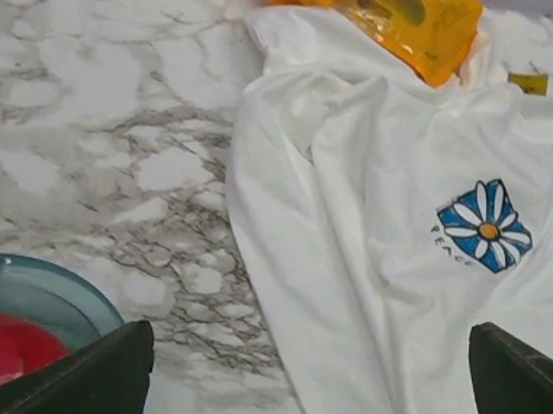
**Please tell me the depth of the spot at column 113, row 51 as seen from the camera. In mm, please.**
516 mm or so.

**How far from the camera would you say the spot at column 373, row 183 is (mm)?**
The spot at column 373, row 183 sits about 454 mm away.

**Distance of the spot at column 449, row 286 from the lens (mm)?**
Close to 431 mm.

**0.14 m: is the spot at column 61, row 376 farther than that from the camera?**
No

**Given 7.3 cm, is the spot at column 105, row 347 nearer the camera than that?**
No

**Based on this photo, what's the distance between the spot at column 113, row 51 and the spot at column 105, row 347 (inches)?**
The distance is about 17.1 in.

